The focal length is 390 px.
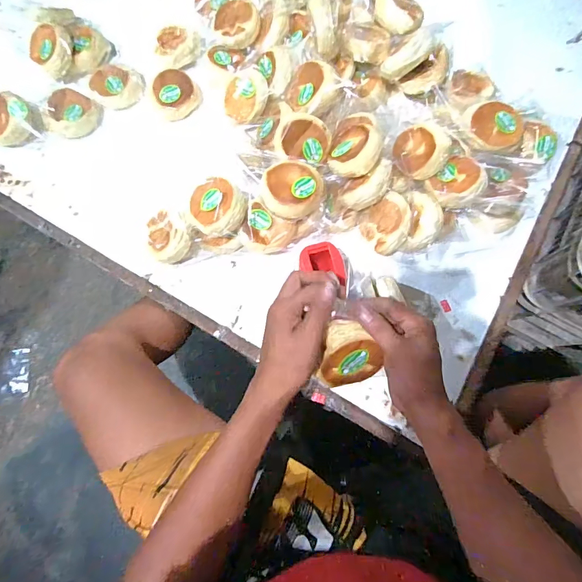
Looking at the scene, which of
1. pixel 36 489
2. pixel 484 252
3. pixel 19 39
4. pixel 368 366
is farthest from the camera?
pixel 36 489

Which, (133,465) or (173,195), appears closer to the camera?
(133,465)

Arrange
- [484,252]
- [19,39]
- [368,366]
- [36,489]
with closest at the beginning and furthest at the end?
[368,366], [484,252], [19,39], [36,489]

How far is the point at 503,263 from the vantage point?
25.52 inches

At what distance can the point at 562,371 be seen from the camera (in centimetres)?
76.7

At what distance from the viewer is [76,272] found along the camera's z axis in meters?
0.938

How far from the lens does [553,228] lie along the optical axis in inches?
26.76

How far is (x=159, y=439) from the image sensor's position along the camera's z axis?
551 mm

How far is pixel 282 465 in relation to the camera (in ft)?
1.760

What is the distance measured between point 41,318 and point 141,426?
57.5cm

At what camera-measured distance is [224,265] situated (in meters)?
0.676

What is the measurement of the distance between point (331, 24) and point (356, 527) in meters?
0.733

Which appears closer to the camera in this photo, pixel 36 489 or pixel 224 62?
pixel 224 62

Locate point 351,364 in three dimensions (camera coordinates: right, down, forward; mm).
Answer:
(65, 78, 425)

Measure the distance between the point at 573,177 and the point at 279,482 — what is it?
0.704 meters

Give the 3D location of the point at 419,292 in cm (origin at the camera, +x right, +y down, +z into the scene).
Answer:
(21.4, 0.0, 64.9)

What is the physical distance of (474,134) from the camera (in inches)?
23.93

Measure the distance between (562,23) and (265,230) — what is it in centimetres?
78.9

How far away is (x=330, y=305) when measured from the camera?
369 millimetres

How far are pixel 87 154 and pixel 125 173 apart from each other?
7.5cm

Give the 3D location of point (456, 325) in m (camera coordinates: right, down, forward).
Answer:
(0.267, 0.054, 0.635)

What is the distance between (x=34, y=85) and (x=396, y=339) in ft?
2.522
